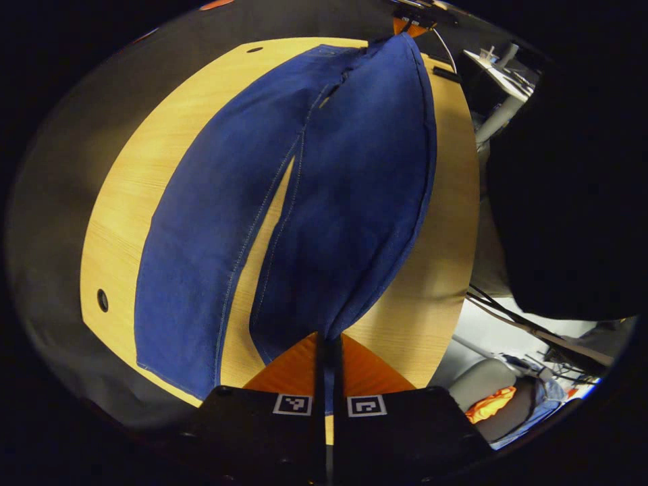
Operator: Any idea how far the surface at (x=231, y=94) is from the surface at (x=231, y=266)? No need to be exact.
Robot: 0.40m
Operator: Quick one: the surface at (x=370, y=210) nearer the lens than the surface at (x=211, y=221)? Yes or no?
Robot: yes
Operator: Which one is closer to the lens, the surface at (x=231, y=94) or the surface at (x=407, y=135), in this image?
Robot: the surface at (x=407, y=135)
